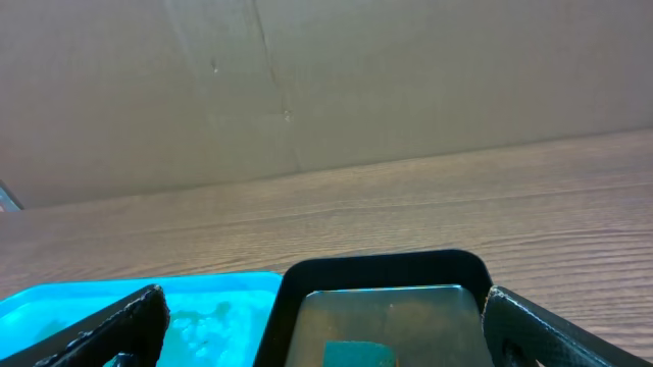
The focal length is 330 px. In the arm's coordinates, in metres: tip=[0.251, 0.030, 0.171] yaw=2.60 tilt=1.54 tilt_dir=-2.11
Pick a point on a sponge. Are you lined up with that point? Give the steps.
Sponge: at (359, 350)
Where the gripper would land if lowered straight down: below the picture
Offset right in the picture ~ -0.004 m
Offset up in the picture ~ 0.096 m
Picture right, in the arm's axes = (cos(yaw), sin(yaw)) = (cos(2.60), sin(2.60)) = (-0.857, 0.516)
Picture up, in the arm's axes = (-sin(yaw), cos(yaw)) = (-0.516, -0.857)
Move = offset right * picture right + offset up * picture up = -0.004 * (-0.857, 0.516) + 0.096 * (-0.516, -0.857) = (-0.046, -0.084) m
Target = tip + move = (0.251, 0.030) + (-0.046, -0.084) = (0.205, -0.054) m
Distance to move = sqrt((-0.046)**2 + (-0.084)**2) = 0.096 m
Lined up (within 0.02 m)? 0.096 >= 0.02, so no
